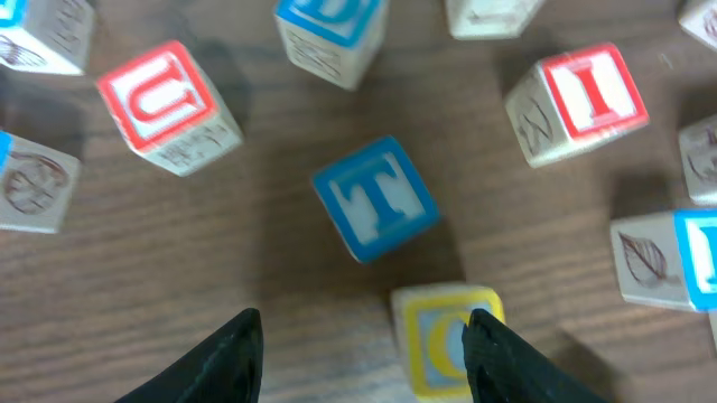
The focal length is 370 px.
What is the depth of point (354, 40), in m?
0.121
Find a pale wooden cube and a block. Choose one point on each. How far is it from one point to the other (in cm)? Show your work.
Pale wooden cube: at (38, 169), depth ≈ 12.2 cm
Block: at (180, 130), depth ≈ 11.3 cm
Difference in the image plane ≈ 5.4 cm
Depth difference = 12.2 − 11.3 = 0.9 cm
Distance = √(difference in the image plane² + depth difference²) = √(5.4² + 0.9²) = 5.5 cm
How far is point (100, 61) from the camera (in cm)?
14.7
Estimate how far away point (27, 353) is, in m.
0.127
